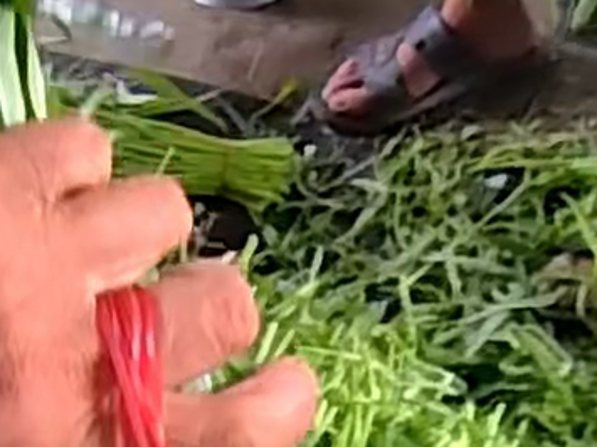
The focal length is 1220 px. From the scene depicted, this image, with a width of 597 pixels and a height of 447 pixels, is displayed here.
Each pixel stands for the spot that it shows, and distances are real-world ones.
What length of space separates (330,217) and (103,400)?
3.413 ft

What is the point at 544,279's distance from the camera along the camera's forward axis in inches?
45.81

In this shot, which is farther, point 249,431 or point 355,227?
point 355,227

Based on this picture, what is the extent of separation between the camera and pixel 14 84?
0.875ft

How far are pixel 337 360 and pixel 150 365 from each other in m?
0.711

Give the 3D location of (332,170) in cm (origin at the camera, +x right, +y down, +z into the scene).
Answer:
(3.6, -5.8, 134.1)

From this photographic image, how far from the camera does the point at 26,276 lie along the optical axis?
23.9cm

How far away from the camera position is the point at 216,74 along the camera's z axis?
4.684ft

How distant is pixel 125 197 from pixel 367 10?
1325 millimetres

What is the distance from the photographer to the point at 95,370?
24.2 cm

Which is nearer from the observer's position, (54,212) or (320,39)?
(54,212)

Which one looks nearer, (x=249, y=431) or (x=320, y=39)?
(x=249, y=431)

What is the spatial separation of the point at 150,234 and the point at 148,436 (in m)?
0.046

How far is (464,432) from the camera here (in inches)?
36.65

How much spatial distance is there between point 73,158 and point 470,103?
1210 mm

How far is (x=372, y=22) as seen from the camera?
5.059 ft

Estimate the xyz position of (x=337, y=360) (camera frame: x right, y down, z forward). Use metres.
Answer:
(0.029, 0.106, 0.948)

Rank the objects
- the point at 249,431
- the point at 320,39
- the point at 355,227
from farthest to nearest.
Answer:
the point at 320,39 > the point at 355,227 > the point at 249,431

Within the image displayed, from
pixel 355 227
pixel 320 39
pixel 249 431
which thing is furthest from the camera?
pixel 320 39

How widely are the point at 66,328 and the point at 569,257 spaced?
38.44 inches

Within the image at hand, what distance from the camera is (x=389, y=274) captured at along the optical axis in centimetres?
121.1

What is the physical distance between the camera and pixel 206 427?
0.806 feet

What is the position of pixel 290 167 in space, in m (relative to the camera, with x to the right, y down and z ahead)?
(-0.010, -0.061, 1.315)
